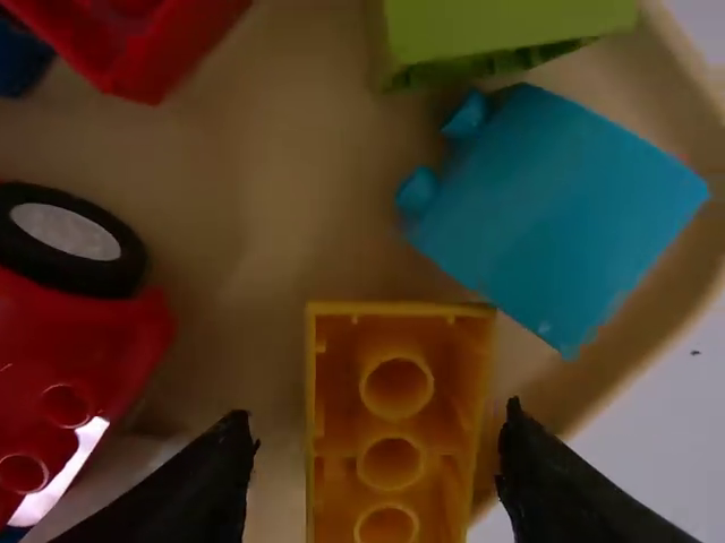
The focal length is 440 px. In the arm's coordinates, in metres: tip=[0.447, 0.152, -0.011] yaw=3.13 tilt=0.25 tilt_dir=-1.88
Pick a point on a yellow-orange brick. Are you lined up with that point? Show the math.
Yellow-orange brick: at (390, 430)
Going straight down, the gripper lands at: (374, 436)
Error right in the image ≈ 0.002 m
Error up in the image ≈ 0.009 m
Image right, in the arm's axes = (cos(yaw), sin(yaw)) = (cos(3.13), sin(3.13)) = (-1.000, 0.012)
Image up, in the arm's axes = (-sin(yaw), cos(yaw)) = (-0.012, -1.000)
Move = error right · image right + error up · image up = 0.002 · (-1.000, 0.012) + 0.009 · (-0.012, -1.000) = (-0.002, -0.009) m
Target = tip + move = (0.447, 0.152) + (-0.002, -0.009) = (0.445, 0.143) m
Distance to move = √((-0.002)² + (-0.009)²) = 0.009 m
Lined up (within 0.02 m)? 0.009 < 0.02, so yes
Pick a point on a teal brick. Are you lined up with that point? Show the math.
Teal brick: at (561, 208)
Going straight down, the gripper lands at: (374, 436)
Error right in the image ≈ 0.027 m
Error up in the image ≈ 0.049 m
Image right, in the arm's axes = (cos(yaw), sin(yaw)) = (cos(3.13), sin(3.13)) = (-1.000, 0.012)
Image up, in the arm's axes = (-sin(yaw), cos(yaw)) = (-0.012, -1.000)
Move = error right · image right + error up · image up = 0.027 · (-1.000, 0.012) + 0.049 · (-0.012, -1.000) = (-0.028, -0.049) m
Target = tip + move = (0.447, 0.152) + (-0.028, -0.049) = (0.419, 0.103) m
Distance to move = √((-0.028)² + (-0.049)²) = 0.056 m
Lined up (within 0.02 m)? 0.056 ≥ 0.02, so no
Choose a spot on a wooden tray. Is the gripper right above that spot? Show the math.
Wooden tray: at (261, 146)
Going straight down, the gripper lands at: (374, 436)
Error right in the image ≈ -0.022 m
Error up in the image ≈ 0.061 m
Image right, in the arm's axes = (cos(yaw), sin(yaw)) = (cos(3.13), sin(3.13)) = (-1.000, 0.012)
Image up, in the arm's axes = (-sin(yaw), cos(yaw)) = (-0.012, -1.000)
Move = error right · image right + error up · image up = -0.022 · (-1.000, 0.012) + 0.061 · (-0.012, -1.000) = (0.021, -0.061) m
Target = tip + move = (0.447, 0.152) + (0.021, -0.061) = (0.468, 0.091) m
Distance to move = √(0.021² + (-0.061)²) = 0.065 m
Lined up (within 0.02 m)? 0.065 ≥ 0.02, so no
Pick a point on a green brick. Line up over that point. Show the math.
Green brick: at (499, 28)
Going straight down, the gripper lands at: (374, 436)
Error right in the image ≈ 0.014 m
Error up in the image ≈ 0.073 m
Image right, in the arm's axes = (cos(yaw), sin(yaw)) = (cos(3.13), sin(3.13)) = (-1.000, 0.012)
Image up, in the arm's axes = (-sin(yaw), cos(yaw)) = (-0.012, -1.000)
Move = error right · image right + error up · image up = 0.014 · (-1.000, 0.012) + 0.073 · (-0.012, -1.000) = (-0.015, -0.073) m
Target = tip + move = (0.447, 0.152) + (-0.015, -0.073) = (0.432, 0.079) m
Distance to move = √((-0.015)² + (-0.073)²) = 0.075 m
Lined up already (within 0.02 m)? 0.075 ≥ 0.02, so no
